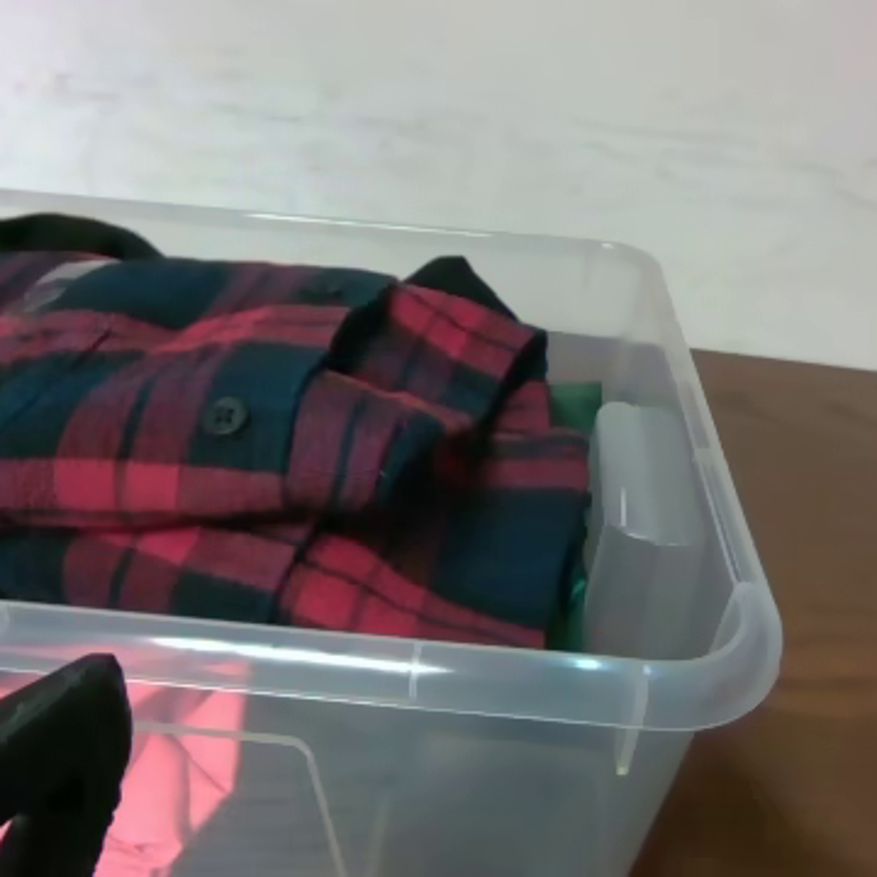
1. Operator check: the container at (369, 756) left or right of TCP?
I'm going with left.
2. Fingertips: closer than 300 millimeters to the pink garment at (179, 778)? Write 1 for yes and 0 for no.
1
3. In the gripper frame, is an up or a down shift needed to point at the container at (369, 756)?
It's down.
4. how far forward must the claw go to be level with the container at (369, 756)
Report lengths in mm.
That'd be 56 millimeters.
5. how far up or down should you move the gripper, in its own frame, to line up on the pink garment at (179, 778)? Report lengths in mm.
It's 82 millimeters down in the gripper's frame.
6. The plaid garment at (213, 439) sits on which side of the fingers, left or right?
Should be left.
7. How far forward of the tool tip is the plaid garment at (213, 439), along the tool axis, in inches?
Estimated 3.6 inches.
